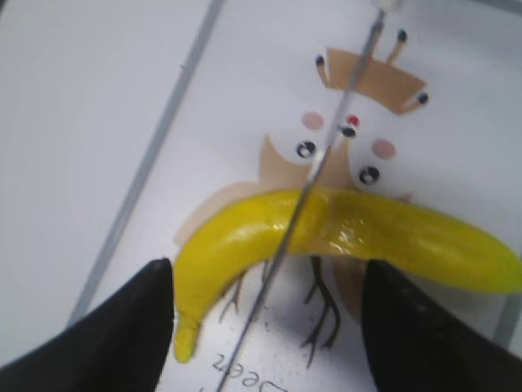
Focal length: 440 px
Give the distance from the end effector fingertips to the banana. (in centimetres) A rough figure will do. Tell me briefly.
The gap between the jaw tips and the banana is about 12 centimetres.
